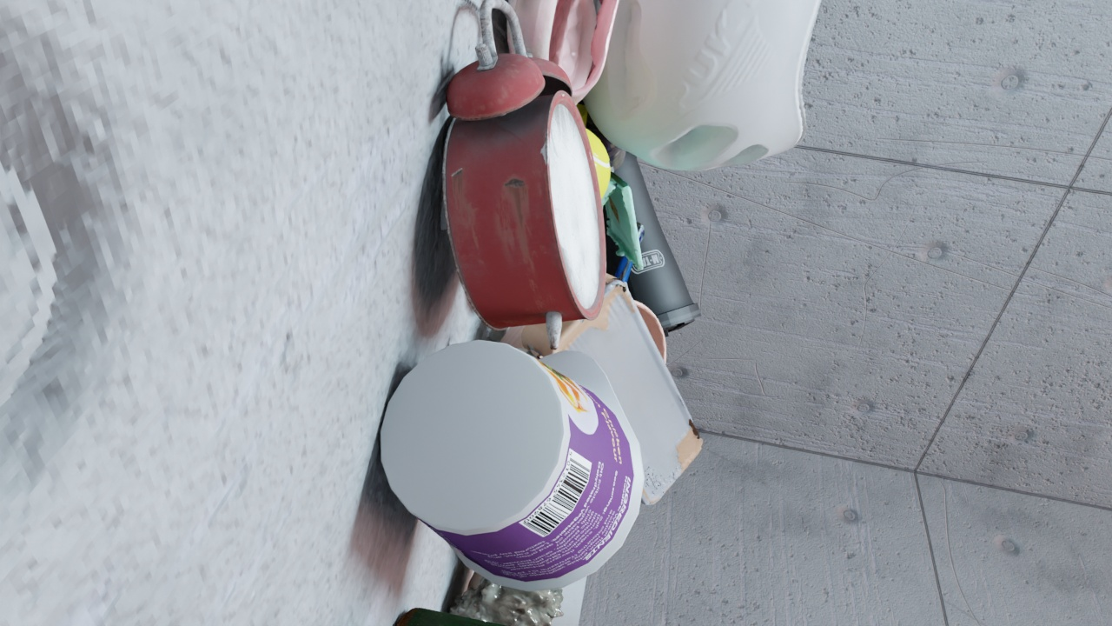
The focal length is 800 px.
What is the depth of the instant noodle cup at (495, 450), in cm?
39.2
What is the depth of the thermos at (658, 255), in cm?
93.3
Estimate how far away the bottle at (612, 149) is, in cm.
81.3
